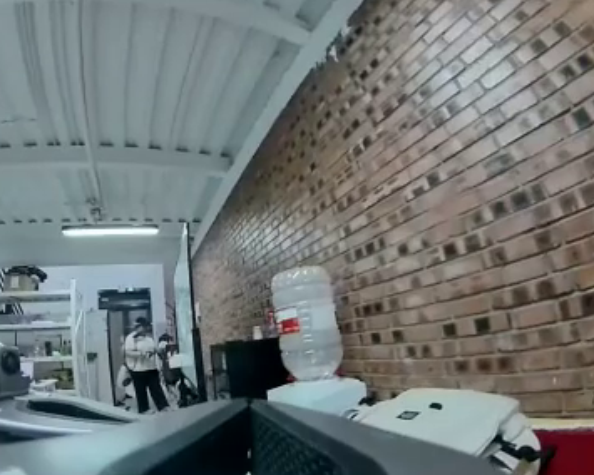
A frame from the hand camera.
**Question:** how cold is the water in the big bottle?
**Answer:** can't tell from a photo

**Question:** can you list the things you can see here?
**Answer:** there's a brick wall, a big water bottle on a dispenser, a person in a light top, some shelves, a ceiling light and a white thing at the lower right.

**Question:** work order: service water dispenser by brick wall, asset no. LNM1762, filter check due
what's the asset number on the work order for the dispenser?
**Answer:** the asset number is LNM1762.

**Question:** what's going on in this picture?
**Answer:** it's a tilted indoor view of a room with a long brick wall, a water dispenser in front of it, and a person standing in the background near some shelves.

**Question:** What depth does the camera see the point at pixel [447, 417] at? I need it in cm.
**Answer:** Estimated at 32.4 cm.

